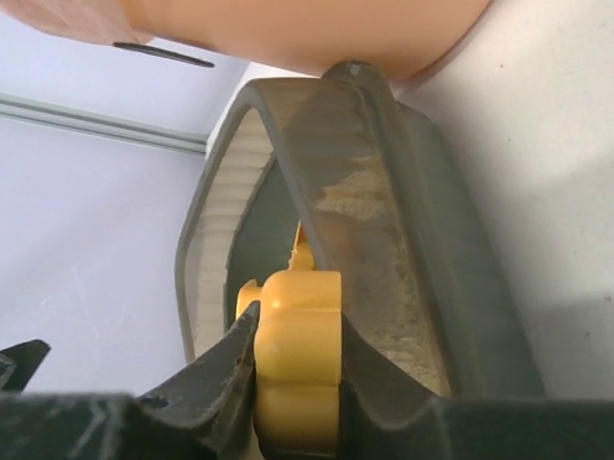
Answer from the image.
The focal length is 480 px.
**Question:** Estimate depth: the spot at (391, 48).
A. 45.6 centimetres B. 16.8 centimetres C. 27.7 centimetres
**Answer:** C. 27.7 centimetres

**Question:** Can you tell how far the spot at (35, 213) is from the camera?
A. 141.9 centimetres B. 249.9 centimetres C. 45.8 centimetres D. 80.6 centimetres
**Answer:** D. 80.6 centimetres

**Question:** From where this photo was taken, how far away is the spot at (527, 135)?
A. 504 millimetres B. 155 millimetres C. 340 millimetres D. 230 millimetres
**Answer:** D. 230 millimetres

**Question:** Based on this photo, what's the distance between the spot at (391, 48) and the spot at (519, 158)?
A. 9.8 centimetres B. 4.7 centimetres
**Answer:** A. 9.8 centimetres

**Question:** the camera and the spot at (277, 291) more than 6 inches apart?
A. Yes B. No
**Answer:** B. No

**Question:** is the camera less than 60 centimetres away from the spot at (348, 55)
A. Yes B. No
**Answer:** A. Yes

